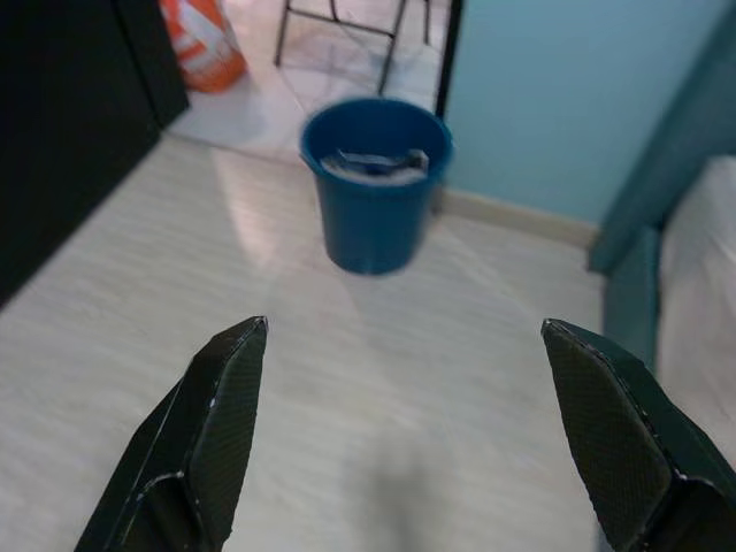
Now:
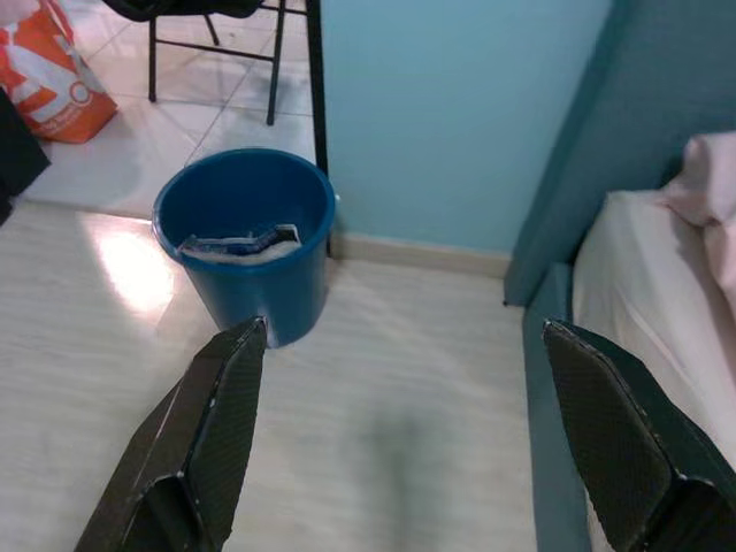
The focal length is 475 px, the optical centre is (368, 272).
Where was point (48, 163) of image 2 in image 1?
[188, 107]
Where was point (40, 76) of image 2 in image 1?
[197, 30]
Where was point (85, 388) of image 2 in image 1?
[212, 286]
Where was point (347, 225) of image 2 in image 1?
[450, 181]
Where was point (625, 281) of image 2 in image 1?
[720, 230]
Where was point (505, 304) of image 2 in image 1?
[587, 271]
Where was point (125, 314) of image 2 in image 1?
[248, 233]
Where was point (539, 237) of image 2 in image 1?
[634, 204]
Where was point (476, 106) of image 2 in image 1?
[592, 72]
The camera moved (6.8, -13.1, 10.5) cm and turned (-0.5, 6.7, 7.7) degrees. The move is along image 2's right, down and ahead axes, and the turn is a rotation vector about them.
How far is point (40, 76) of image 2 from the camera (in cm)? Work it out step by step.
Match in image 1: (197, 30)
Lens distortion: small
Without the rotation = (197, 30) rotated by (0.5, -6.7, -7.7) degrees = (96, 42)
Disparity in x = 96 - 40 = 56 px
Pixels from centre = 96 - 368 = -272 px
Depth = (focal length · move right - pixels from centre · move ahead) / disparity = (475 · 6.8 - (-272) · 10.5) / 56 = (3230 - (-2856)) / 56 = 6086 / 56 = 108.7 cm
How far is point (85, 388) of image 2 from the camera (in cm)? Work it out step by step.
Match in image 1: (212, 286)
Lens distortion: small
Without the rotation = (212, 286) rotated by (0.5, -6.7, -7.7) degrees = (151, 308)
Disparity in y = 308 - 388 = -80 px
Pixels from centre = 308 - 272 = 36 px
Depth = (focal length · move down - pixels from centre · move ahead) / disparity = (475 · (-13.1) - 36 · 10.5) / (-80) = (-6222.5 - 378) / (-80) = -6600.5 / (-80) = 82.5 cm
